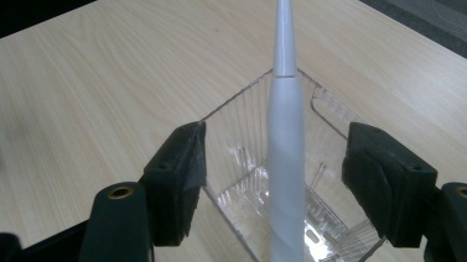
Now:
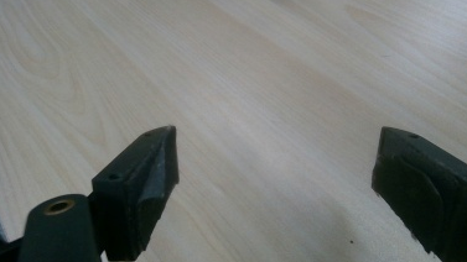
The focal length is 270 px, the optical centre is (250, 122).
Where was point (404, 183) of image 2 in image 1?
on the gripper
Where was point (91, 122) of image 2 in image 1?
out of view
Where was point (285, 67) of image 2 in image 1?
out of view
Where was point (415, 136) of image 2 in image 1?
on the gripper
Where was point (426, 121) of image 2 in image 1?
out of view
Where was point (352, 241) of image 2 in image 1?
out of view
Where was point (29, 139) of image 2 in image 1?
out of view
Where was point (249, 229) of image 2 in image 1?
out of view
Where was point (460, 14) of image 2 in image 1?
out of view
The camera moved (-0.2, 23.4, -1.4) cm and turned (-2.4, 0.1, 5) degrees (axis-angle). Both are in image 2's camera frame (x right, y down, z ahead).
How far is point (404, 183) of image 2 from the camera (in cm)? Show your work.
Match in image 1: it moves with the camera, so can't triangulate
Estimated depth ≈ 8.2 cm
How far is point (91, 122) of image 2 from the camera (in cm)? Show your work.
Match in image 1: out of view, so can't triangulate
Estimated depth ≈ 17.1 cm
